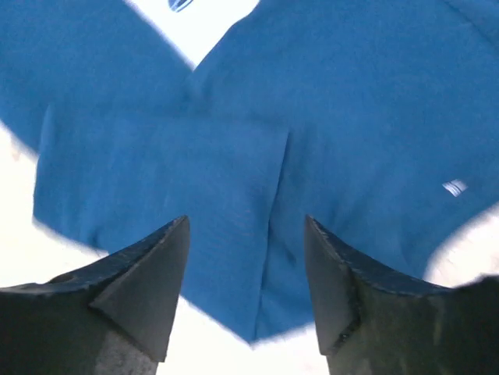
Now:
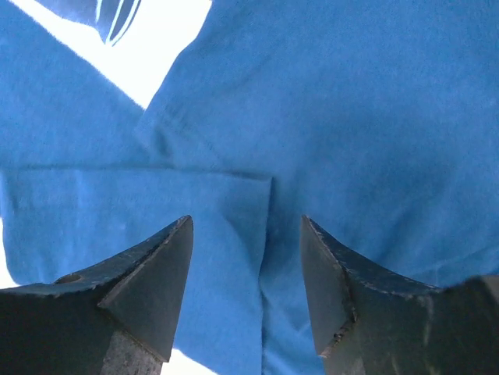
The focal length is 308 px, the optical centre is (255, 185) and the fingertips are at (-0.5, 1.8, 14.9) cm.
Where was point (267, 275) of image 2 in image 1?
[278, 210]
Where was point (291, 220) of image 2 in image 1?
[301, 164]
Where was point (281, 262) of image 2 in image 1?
[289, 197]
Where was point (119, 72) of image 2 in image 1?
[179, 32]
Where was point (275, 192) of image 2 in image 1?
[290, 142]
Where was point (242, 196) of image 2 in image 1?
[263, 145]
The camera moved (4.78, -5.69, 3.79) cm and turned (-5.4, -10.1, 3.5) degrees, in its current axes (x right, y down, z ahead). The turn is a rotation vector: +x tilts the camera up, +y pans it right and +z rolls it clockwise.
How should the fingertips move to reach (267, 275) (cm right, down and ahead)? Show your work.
Same point in image 1: (278, 210)
Lens distortion: small
Corrected for the turn = (278, 210) rotated by (5.4, 10.1, -3.5) degrees = (334, 178)
Parallax in y = 178 - 275 = -97 px
Pixels from centre = 178 - 185 = -7 px
Depth = (focal length · move down - pixels from centre · move ahead) / parallax = (308 · (-5.69) - (-7) · 3.79) / (-97) = (-1752.52 - (-26.53)) / (-97) = -1725.99 / (-97) = 17.8 cm
Right of the camera = (x - centre x) · depth / focal length = (267 - 255) · 17.8 / 308 = 0.7 cm
Down from the camera = (y - centre y) · depth / focal length = (275 - 185) · 17.8 / 308 = 5.2 cm
From the fingertips = (right, down, depth) - fingertips = (0.7, 5.2, 17.8) - (-0.5, 1.8, 14.9) = (1.2, 3.4, 2.9) cm
Between the fingers? no
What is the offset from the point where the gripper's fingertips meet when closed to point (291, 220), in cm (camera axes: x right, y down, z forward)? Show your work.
Same point in image 1: (301, 164)
Lens distortion: small
Corrected for the turn = (301, 164) rotated by (5.4, 10.1, -3.5) degrees = (357, 128)
Parallax in y = 128 - 220 = -92 px
Pixels from centre = 128 - 185 = -57 px
Depth = (focal length · move down - pixels from centre · move ahead) / parallax = (308 · (-5.69) - (-57) · 3.79) / (-92) = (-1752.52 - (-216.03)) / (-92) = -1536.49 / (-92) = 16.7 cm
Right of the camera = (x - centre x) · depth / focal length = (291 - 255) · 16.7 / 308 = 2.0 cm
Down from the camera = (y - centre y) · depth / focal length = (220 - 185) · 16.7 / 308 = 1.9 cm
From the fingertips = (right, down, depth) - fingertips = (2.0, 1.9, 16.7) - (-0.5, 1.8, 14.9) = (2.5, 0.1, 1.8) cm
Between the fingers? maybe
